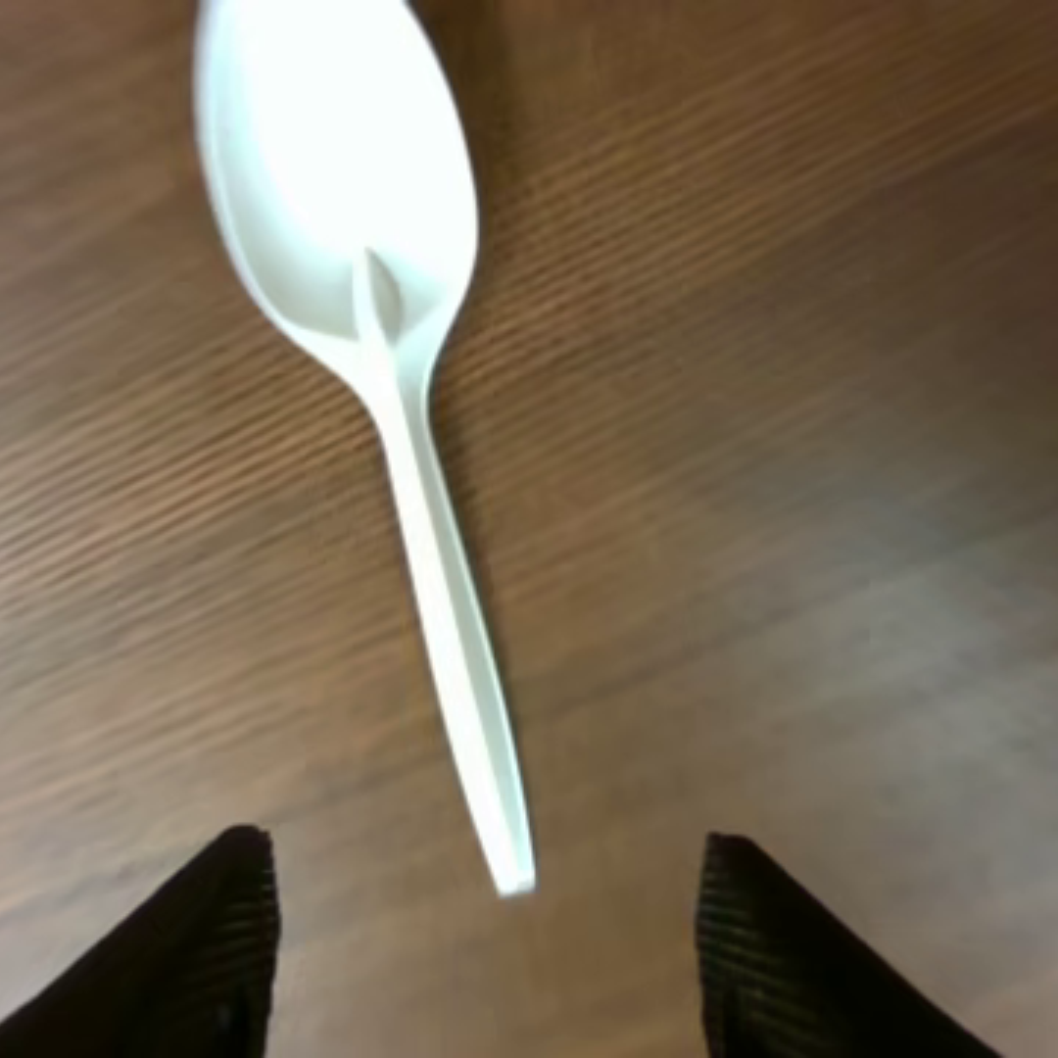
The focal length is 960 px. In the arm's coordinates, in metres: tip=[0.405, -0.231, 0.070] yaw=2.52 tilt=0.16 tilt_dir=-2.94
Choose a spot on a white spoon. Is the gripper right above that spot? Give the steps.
White spoon: at (333, 148)
Going straight down, the gripper lands at: (437, 591)
Offset right in the picture ~ -0.015 m
Offset up in the picture ~ 0.073 m
Picture right, in the arm's axes = (cos(yaw), sin(yaw)) = (cos(2.52), sin(2.52)) = (-0.813, 0.582)
Picture up, in the arm's axes = (-sin(yaw), cos(yaw)) = (-0.582, -0.813)
Move = offset right * picture right + offset up * picture up = -0.015 * (-0.813, 0.582) + 0.073 * (-0.582, -0.813) = (-0.030, -0.068) m
Target = tip + move = (0.405, -0.231) + (-0.030, -0.068) = (0.375, -0.299) m
Length of the move = sqrt((-0.030)**2 + (-0.068)**2) = 0.074 m
Lined up (within 0.02 m)? 0.074 >= 0.02, so no
